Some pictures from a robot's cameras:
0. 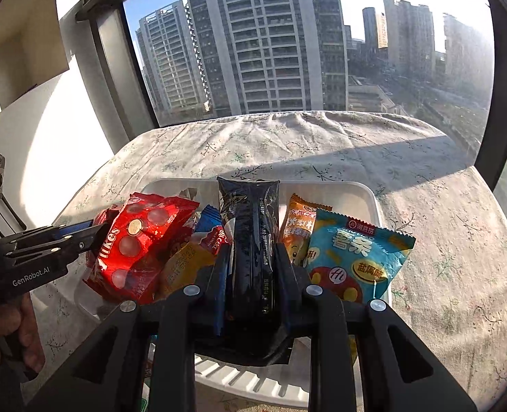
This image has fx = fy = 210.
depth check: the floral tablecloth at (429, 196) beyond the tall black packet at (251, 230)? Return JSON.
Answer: {"value": true}
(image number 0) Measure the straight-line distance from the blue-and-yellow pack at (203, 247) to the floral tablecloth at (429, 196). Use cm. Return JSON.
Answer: {"value_cm": 27.7}
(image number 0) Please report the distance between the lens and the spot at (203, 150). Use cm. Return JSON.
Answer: {"value_cm": 39.2}
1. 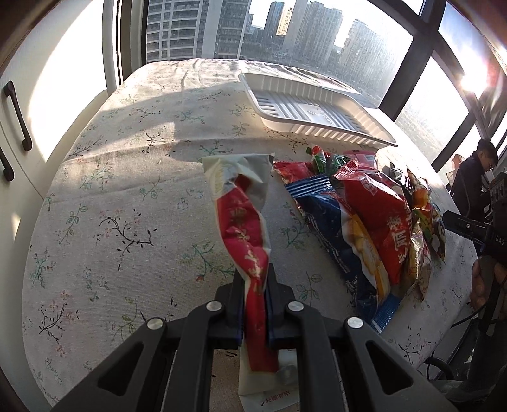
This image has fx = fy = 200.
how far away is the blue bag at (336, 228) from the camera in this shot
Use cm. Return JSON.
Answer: {"value_cm": 12.0}
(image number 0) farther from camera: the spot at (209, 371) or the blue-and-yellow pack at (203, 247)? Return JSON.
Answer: {"value": "blue-and-yellow pack at (203, 247)"}
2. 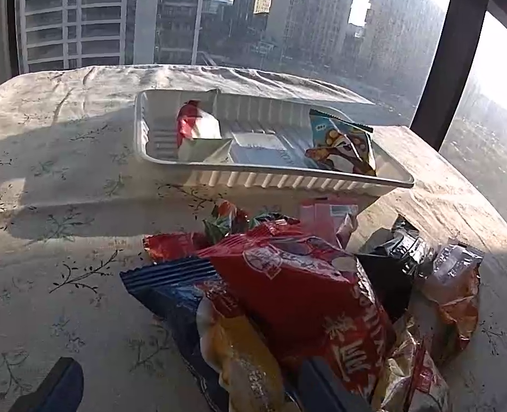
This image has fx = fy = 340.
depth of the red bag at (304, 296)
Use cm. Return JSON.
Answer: {"value_cm": 13.1}
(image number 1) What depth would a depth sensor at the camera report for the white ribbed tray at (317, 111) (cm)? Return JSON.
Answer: {"value_cm": 29.1}
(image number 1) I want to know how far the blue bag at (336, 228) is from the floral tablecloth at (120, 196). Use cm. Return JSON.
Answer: {"value_cm": 16.7}
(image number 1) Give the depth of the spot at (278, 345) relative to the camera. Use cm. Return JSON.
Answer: {"value_cm": 6.1}
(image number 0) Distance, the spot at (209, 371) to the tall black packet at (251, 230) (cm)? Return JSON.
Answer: {"value_cm": 10.6}
